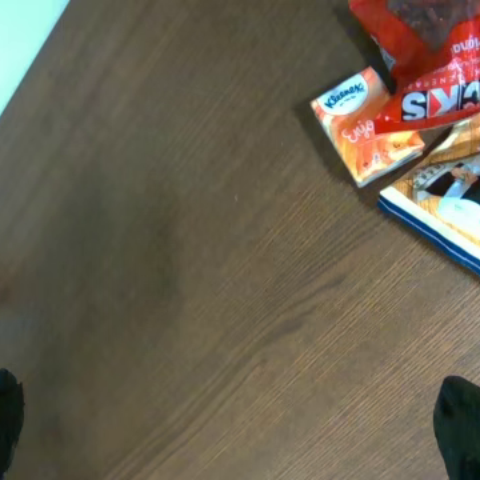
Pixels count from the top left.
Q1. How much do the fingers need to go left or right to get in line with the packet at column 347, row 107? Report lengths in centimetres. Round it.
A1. Maybe 9 cm right.

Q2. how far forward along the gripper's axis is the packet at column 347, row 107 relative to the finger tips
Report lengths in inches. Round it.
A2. 10 in along the approach axis.

